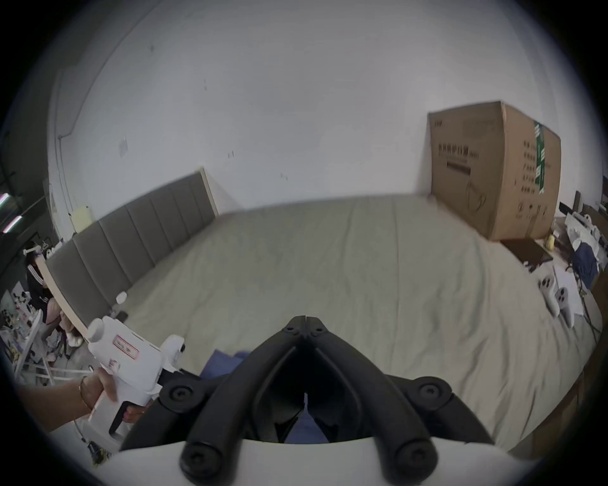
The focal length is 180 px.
Q1. Let me know the depth of the spot at pixel 166,140. Roughly is fine.
A1. It's about 1.04 meters away.

Q2. What is the true 3D distance from the spot at pixel 322,180 to the spot at pixel 252,239? Roughly is fine.
A2. The distance is about 0.57 meters.

Q3. Distance of the spot at pixel 322,180 from the lens? Roughly is fine.
A3. The camera is 1.04 meters from the spot at pixel 322,180.

Q4. How far back from the lens is the spot at pixel 161,258? Roughly is fine.
A4. Its depth is about 0.77 meters.

Q5. What's the depth to the spot at pixel 189,218? Roughly is fine.
A5. That's 0.99 meters.

Q6. What's the 3D distance the spot at pixel 189,218 to the spot at pixel 166,140? Roughly is fine.
A6. Close to 0.81 meters.

Q7. Does the spot at pixel 252,239 lie farther from the camera than the spot at pixel 296,136? True or false?
A7. false

Q8. What's the camera's distance to the spot at pixel 389,189? Roughly is fine.
A8. Roughly 0.98 meters from the viewpoint.

